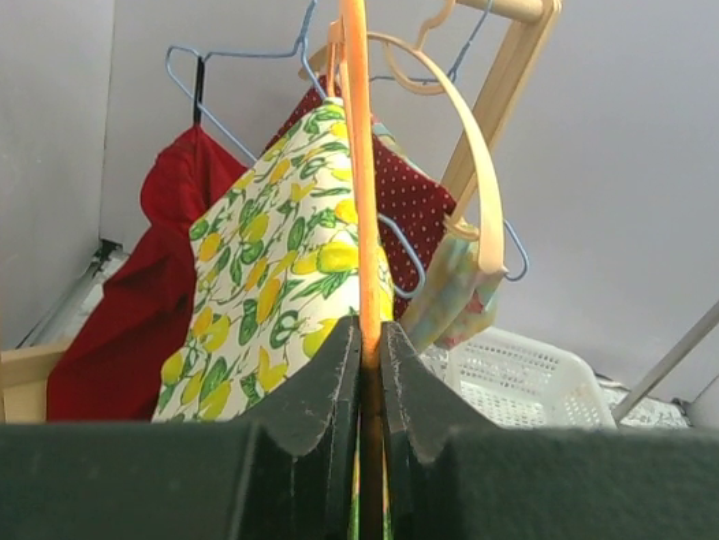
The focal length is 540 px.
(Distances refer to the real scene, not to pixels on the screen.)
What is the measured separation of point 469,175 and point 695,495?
66.6 centimetres

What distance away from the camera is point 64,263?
80.3 cm

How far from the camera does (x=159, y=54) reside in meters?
0.726

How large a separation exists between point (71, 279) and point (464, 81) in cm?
66.0

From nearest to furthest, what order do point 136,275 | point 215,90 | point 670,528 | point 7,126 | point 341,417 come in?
point 670,528 < point 341,417 < point 7,126 < point 136,275 < point 215,90

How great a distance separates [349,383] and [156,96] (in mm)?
766

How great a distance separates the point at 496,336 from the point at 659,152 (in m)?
0.379

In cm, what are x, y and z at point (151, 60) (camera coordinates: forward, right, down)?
(73.1, -28.3, -28.5)

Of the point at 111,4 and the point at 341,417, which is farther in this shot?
the point at 111,4

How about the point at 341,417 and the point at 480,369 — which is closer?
the point at 341,417

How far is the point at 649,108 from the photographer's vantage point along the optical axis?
0.758 metres

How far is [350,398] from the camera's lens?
98 mm

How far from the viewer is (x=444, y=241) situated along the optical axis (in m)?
0.564

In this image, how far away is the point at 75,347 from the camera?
0.636 m

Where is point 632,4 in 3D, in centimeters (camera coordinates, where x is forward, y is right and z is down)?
(67.9, 35.6, -34.6)

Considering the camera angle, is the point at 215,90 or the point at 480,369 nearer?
the point at 215,90

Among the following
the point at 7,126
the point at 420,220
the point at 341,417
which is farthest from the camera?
the point at 7,126

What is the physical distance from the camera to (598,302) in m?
0.975

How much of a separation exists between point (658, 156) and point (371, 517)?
2.847 ft

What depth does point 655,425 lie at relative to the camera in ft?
3.269

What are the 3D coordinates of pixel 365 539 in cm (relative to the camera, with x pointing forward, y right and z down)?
(9.2, 0.1, 4.6)

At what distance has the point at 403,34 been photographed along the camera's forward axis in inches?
28.14

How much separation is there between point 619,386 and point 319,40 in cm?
87.7
